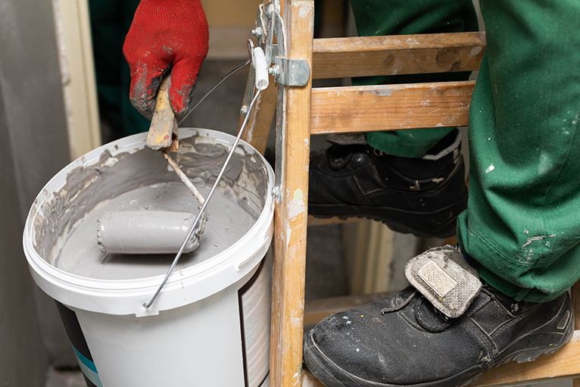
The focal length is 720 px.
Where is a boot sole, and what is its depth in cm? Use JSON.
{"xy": [399, 217], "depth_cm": 110.2}
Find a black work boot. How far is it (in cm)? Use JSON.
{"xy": [391, 187], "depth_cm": 106.3}
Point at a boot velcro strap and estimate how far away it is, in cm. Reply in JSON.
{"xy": [444, 279], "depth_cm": 82.8}
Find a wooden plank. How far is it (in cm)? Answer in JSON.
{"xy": [397, 55], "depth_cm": 92.9}
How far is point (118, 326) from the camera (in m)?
0.81
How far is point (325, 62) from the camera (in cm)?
94.0
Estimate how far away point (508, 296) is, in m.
0.84
